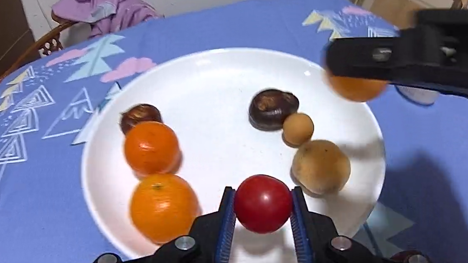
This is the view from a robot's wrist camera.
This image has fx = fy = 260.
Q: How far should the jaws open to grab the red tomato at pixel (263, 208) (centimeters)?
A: It's about 2.7 cm across.
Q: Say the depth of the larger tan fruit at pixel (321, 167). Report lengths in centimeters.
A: 17.8 cm.
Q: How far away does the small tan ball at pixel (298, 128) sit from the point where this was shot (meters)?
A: It's roughly 0.214 m from the lens.
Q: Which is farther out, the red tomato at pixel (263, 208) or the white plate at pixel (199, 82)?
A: Farther: the white plate
